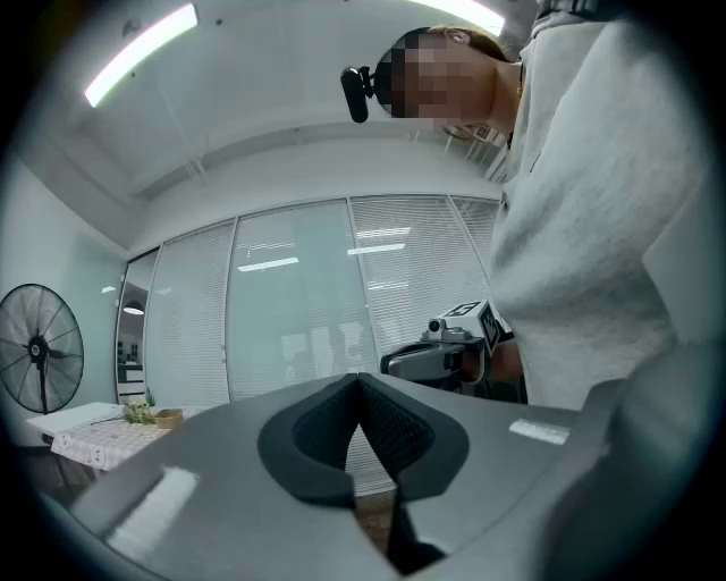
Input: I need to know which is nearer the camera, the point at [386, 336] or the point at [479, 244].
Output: the point at [386, 336]
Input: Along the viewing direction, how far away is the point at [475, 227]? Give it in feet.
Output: 4.8ft
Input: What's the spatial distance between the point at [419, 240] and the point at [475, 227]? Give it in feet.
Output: 2.2ft
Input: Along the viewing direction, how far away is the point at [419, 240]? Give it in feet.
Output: 4.4ft
